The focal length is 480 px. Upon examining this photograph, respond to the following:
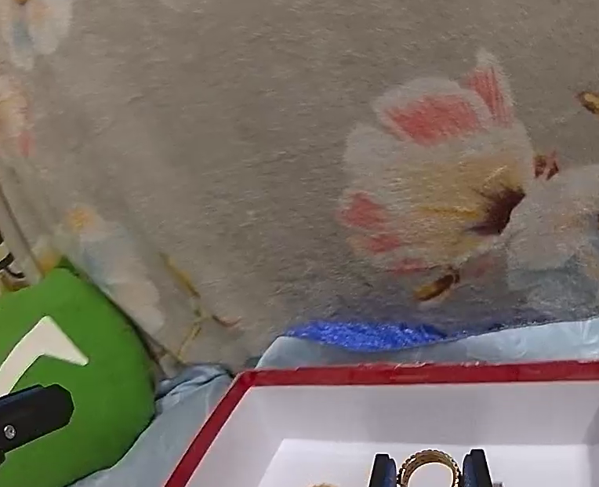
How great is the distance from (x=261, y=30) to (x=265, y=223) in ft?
0.619

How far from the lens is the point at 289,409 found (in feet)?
1.411

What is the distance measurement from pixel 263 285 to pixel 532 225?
286 mm

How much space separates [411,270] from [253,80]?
8.78 inches

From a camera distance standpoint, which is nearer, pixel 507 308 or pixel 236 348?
pixel 507 308

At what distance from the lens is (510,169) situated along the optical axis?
346mm

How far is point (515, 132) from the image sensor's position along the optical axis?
32.8 cm

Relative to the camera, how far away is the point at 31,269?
0.685 metres

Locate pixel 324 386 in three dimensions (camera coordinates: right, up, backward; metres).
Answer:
(0.019, -0.119, -0.396)

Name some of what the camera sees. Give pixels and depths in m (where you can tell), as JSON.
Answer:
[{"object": "green plush cushion", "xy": [103, 401], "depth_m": 0.571}, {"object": "matching hoop earring", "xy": [428, 456]}]

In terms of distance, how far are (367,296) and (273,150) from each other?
17.5 centimetres

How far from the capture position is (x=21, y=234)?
666mm

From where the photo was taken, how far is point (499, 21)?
288 mm

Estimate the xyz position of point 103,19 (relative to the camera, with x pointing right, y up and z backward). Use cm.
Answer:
(-20.0, 22.2, -41.2)

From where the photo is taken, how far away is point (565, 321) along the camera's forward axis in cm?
39.8

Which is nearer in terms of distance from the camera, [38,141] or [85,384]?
[38,141]

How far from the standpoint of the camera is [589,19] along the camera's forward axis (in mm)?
258

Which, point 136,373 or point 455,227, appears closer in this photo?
point 455,227
